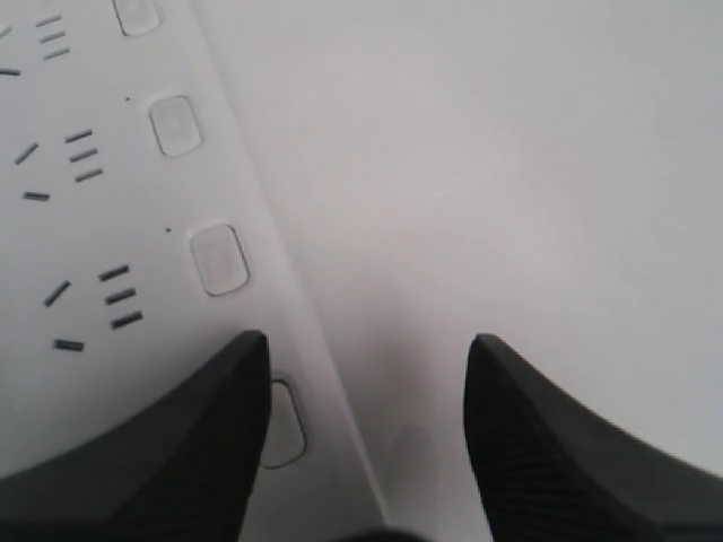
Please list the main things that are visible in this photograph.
White slotted panel, pale surface, dark gripper fingers
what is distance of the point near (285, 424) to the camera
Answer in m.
0.133 meters.
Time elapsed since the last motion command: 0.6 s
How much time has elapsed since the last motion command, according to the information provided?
0.6 s
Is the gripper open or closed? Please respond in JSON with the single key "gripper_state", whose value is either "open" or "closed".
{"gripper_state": "open"}
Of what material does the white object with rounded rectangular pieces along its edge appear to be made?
It appears to be made of smooth plastic.
